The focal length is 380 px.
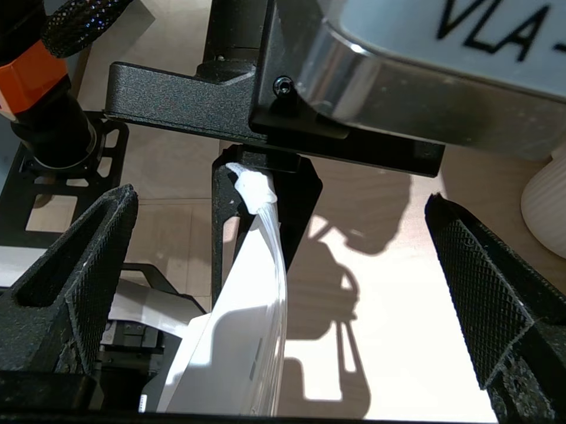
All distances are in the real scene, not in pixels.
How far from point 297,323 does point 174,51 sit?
1804 mm

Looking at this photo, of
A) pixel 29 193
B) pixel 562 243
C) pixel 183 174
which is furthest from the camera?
pixel 183 174

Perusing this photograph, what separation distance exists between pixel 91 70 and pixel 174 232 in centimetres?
101.1

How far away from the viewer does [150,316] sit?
847 millimetres

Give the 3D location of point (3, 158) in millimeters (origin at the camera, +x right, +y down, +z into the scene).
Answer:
(-835, -160, 1055)

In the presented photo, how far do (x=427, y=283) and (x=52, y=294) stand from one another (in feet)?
0.999

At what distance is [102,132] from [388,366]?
0.498m

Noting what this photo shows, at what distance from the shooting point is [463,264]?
0.109m

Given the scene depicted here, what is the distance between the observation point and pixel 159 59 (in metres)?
1.767

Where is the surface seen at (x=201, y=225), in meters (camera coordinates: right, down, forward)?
(-0.284, 0.045, 1.298)

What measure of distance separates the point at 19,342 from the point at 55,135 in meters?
0.496

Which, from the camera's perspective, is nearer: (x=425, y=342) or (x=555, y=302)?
(x=555, y=302)

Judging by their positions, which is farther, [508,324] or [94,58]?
[94,58]

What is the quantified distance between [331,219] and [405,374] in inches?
5.49

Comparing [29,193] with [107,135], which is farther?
[107,135]

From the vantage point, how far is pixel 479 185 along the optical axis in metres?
0.372

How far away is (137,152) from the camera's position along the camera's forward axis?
1472 mm

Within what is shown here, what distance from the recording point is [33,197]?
513 mm

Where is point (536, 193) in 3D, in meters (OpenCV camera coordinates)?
(0.212, -0.016, 0.335)

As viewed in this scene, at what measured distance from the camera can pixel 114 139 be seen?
22.67 inches

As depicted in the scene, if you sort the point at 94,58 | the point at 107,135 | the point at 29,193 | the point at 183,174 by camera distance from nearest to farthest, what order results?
the point at 29,193, the point at 107,135, the point at 183,174, the point at 94,58

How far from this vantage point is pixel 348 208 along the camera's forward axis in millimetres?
359

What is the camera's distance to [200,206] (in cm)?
134.1
